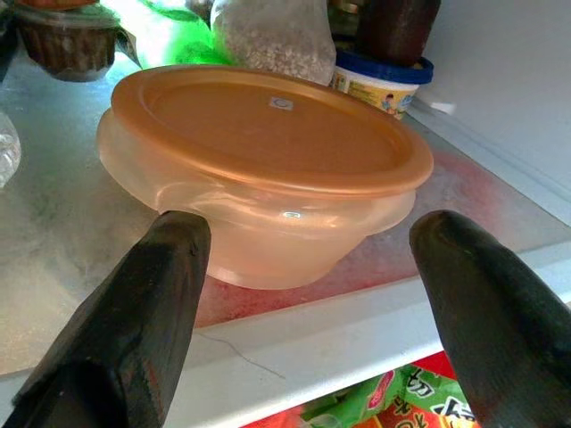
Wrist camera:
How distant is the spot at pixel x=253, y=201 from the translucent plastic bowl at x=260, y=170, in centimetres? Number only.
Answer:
1.0
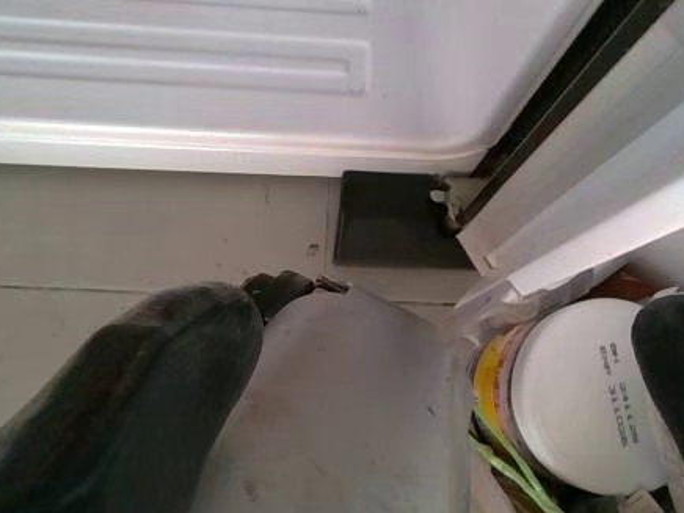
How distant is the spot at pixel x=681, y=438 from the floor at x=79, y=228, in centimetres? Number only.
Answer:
39.3
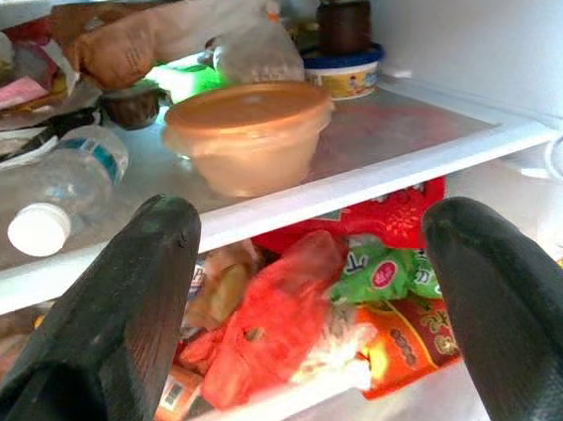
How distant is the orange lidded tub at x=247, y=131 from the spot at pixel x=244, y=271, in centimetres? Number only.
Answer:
17.2
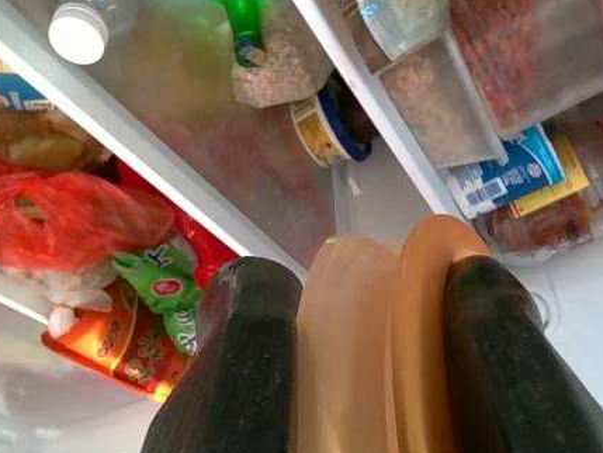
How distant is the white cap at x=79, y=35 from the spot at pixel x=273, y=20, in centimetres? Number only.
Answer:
28.3
